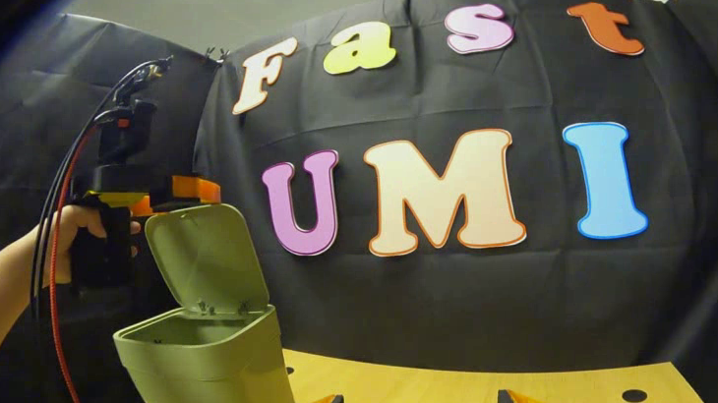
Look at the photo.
1. I want to know how far the surface at [252, 325] is from the camera. In inches, please. A rough figure will do.
Approximately 14 inches.
2. Depth-wise, how much farther is the surface at [310, 89] than the garbage bin near [208, 366]? In inches, please. A rough figure will do.
Approximately 26 inches.
3. Depth estimate for the surface at [636, 291], please. In inches, please. A rough figure will do.
Approximately 17 inches.
4. Determine whether the surface at [649, 97] is positioned at a distance of less than 50 inches from the camera.
Yes.
5. What's the distance to the surface at [673, 372] from the camera position? In inches, please. A rough figure will do.
Approximately 12 inches.
6. What's the distance to the surface at [299, 387] from the camera position? In inches, please. A rough figure will do.
Approximately 24 inches.
7. Measure how far the garbage bin near [208, 366] and the surface at [508, 91] are from each other. In inches, please. A rough figure will do.
Approximately 32 inches.
8. In this picture, how far from the camera is the surface at [508, 91]? In inches, please. A rough figure will do.
Approximately 26 inches.
